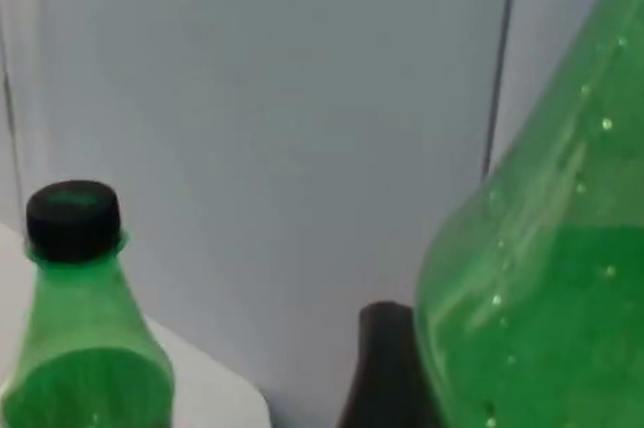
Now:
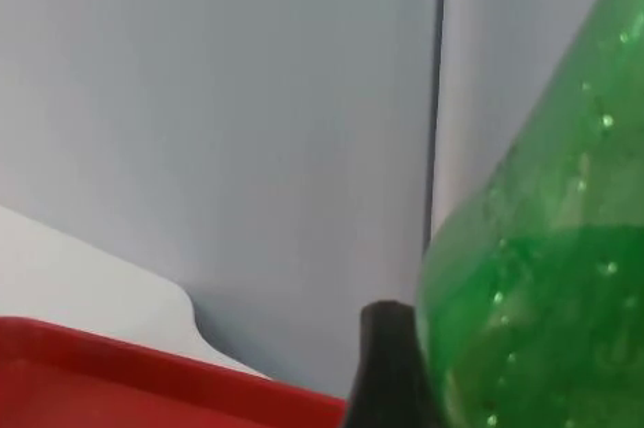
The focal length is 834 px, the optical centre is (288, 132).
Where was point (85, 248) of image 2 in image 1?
[183, 348]
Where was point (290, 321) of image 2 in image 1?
out of view
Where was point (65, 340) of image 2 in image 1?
out of view
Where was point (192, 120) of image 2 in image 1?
[281, 281]
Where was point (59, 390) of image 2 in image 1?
out of view
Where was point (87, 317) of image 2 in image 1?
[189, 416]
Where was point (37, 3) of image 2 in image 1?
[159, 166]
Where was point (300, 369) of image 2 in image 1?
out of view
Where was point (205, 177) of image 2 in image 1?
[287, 323]
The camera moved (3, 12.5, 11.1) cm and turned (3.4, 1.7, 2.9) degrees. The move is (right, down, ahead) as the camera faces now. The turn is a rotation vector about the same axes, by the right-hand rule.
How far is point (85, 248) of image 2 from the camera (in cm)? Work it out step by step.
Same point in image 1: (183, 348)
Lens distortion: small
Corrected for the turn = (183, 348) rotated by (-3.4, -1.7, -2.9) degrees = (168, 409)
Disparity in y = 409 - 248 = 161 px
Pixels from centre = 409 - 132 = 277 px
Depth = (focal length × move down - pixels from centre × move ahead) / disparity = (834 × 12.5 - 277 × 11.1) / 161 = (10425 - 3074.7) / 161 = 7350.3 / 161 = 45.7 cm
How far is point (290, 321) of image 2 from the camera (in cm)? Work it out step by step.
Same point in image 1: out of view, so can't triangulate
Depth by eye ≈ 37.6 cm
